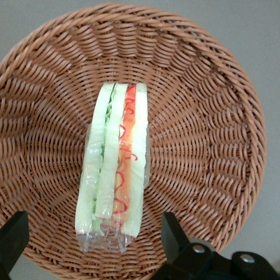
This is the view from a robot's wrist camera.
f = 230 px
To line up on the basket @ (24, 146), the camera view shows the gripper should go up.
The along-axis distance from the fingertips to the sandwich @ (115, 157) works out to one inch.
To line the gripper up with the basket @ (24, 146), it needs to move four inches left.
